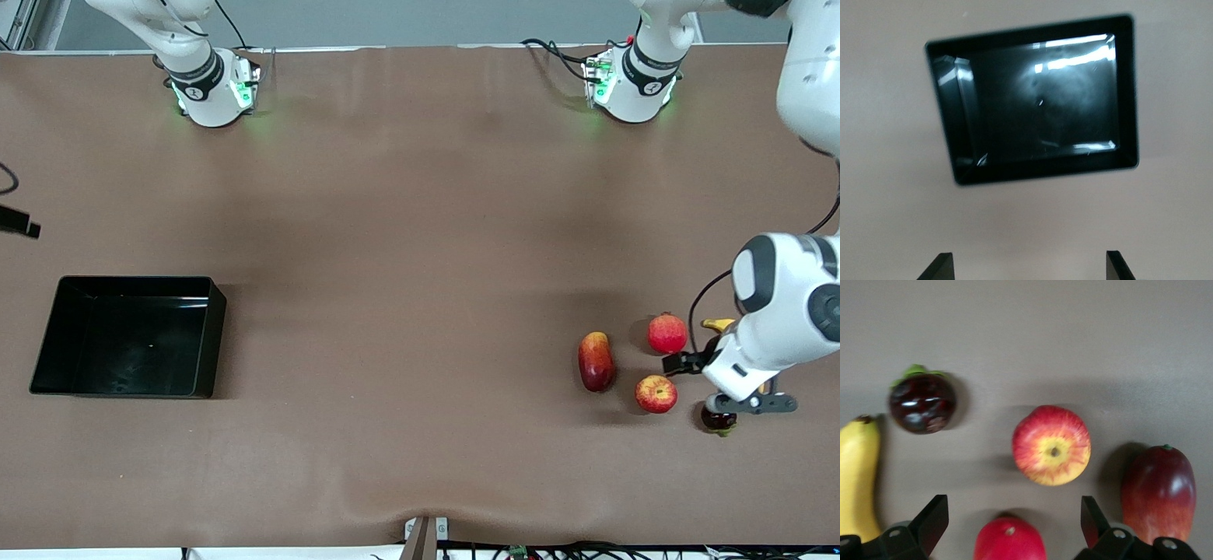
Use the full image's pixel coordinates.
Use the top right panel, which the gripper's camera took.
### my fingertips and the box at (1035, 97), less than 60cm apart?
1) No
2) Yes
2

